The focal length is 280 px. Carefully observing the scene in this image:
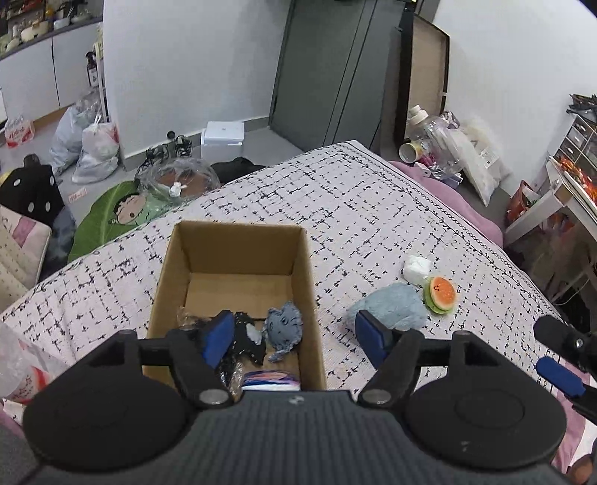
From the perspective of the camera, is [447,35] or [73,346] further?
[447,35]

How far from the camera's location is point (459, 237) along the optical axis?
499 mm

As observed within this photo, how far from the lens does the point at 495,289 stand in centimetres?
42.2

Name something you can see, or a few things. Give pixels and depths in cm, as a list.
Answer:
- small blue-grey plush (284, 325): 29.2 cm
- checked bedspread (373, 209): 50.3 cm
- little burger plush (440, 294): 36.8 cm
- cardboard box (238, 283): 35.9 cm

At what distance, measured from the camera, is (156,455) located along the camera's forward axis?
1.49 inches

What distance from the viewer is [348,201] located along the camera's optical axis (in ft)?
1.65

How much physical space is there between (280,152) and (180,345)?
1471mm

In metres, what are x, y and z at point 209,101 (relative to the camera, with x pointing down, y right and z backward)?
(-0.753, -0.441, -1.225)

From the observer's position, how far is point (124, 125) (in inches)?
39.72

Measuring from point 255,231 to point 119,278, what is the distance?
0.677 feet

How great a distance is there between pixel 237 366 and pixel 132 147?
1.26 metres

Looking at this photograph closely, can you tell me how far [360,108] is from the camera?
1.13 m

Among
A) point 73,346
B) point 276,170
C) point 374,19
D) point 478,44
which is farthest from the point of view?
point 374,19

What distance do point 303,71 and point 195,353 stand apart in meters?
1.51

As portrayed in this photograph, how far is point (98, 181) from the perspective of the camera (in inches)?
40.91

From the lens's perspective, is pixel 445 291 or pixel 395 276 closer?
pixel 445 291

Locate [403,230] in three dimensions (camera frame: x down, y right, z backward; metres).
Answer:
(-0.034, 0.196, -0.478)

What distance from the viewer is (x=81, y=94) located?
0.93 metres
